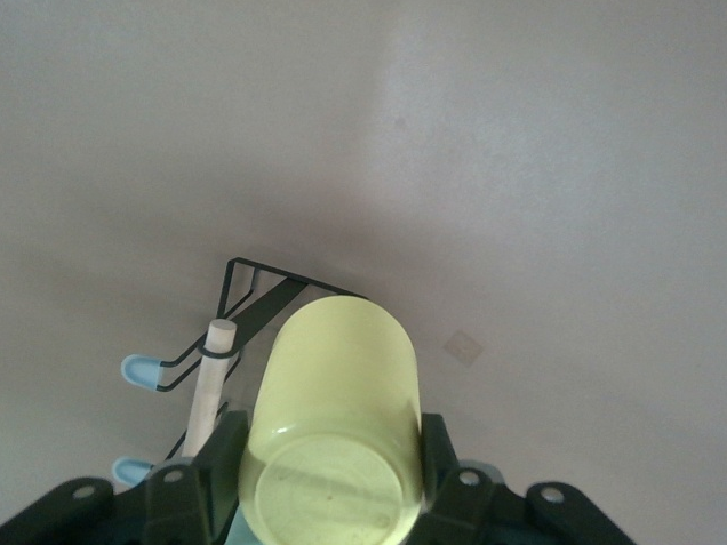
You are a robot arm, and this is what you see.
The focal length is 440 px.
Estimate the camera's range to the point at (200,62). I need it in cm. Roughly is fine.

37

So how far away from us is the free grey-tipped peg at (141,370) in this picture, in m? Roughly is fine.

0.26

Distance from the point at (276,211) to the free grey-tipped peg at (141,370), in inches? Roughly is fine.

7

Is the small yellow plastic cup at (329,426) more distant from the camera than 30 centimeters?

No.

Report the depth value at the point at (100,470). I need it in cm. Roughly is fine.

47

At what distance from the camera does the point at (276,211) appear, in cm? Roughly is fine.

39

